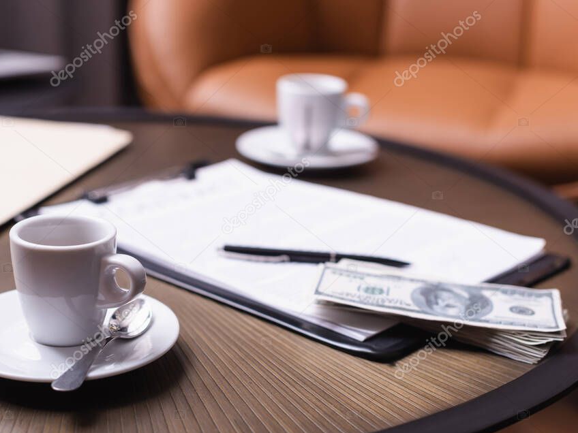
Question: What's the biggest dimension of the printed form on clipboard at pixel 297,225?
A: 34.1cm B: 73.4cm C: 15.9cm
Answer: A

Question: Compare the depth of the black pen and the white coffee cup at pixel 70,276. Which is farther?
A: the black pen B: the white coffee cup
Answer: A

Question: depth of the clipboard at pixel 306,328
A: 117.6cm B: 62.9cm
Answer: B

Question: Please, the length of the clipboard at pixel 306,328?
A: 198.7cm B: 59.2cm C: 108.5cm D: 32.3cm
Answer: D

